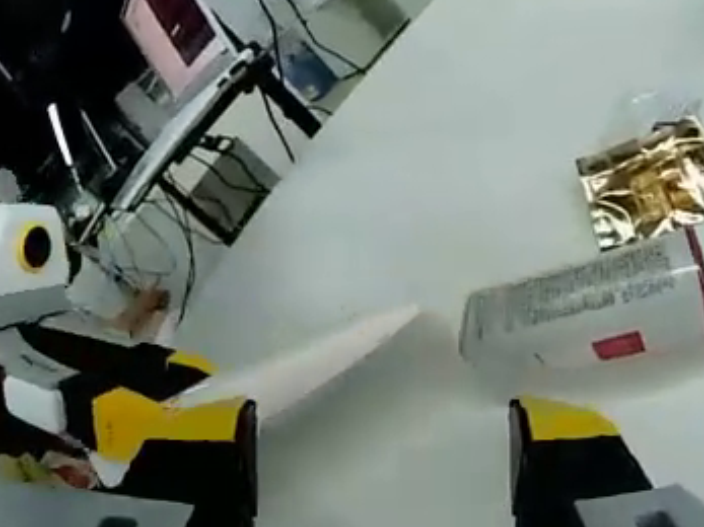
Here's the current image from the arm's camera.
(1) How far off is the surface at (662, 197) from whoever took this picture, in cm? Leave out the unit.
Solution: 13.4
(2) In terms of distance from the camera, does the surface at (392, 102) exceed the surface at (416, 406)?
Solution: Yep
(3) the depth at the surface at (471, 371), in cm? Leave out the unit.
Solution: 16.1
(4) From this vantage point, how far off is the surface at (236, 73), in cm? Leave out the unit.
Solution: 49.9
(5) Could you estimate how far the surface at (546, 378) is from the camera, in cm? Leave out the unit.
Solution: 13.6
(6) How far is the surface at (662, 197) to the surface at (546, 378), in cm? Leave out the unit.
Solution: 8.3
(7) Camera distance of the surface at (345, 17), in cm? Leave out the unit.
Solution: 315.0
